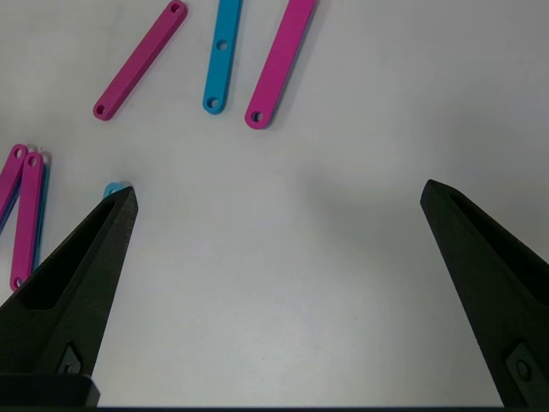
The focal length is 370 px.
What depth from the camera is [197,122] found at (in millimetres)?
314

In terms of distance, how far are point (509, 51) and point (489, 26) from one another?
0.023 m

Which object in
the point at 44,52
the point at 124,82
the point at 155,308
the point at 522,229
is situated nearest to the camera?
the point at 522,229

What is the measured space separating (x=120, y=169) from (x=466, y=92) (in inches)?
11.08

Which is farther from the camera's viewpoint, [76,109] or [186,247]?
[76,109]

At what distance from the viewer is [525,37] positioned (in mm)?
268

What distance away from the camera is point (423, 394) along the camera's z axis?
0.247 m

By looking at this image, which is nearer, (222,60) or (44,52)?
(222,60)

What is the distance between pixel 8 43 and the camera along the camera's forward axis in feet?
1.235

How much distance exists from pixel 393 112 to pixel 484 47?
7.5 cm

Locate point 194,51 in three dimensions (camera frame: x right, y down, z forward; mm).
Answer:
(-71, -136, 324)

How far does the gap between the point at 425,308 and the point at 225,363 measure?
0.149 m

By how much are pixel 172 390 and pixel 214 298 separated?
0.260ft

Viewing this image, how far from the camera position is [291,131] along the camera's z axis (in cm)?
29.4

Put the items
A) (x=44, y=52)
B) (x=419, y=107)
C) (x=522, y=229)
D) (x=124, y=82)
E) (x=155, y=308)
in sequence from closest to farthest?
(x=522, y=229) < (x=419, y=107) < (x=155, y=308) < (x=124, y=82) < (x=44, y=52)

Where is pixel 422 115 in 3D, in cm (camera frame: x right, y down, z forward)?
(10.6, -6.5, 27.5)

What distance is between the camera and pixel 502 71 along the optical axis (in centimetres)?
26.8

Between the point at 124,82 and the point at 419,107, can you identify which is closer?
the point at 419,107

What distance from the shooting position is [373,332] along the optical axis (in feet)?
0.852

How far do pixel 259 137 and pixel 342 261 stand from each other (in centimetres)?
11.7

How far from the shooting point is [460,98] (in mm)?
271

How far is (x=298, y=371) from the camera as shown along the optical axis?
26.6cm

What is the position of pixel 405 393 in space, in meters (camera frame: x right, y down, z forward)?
(0.086, 0.124, 0.249)
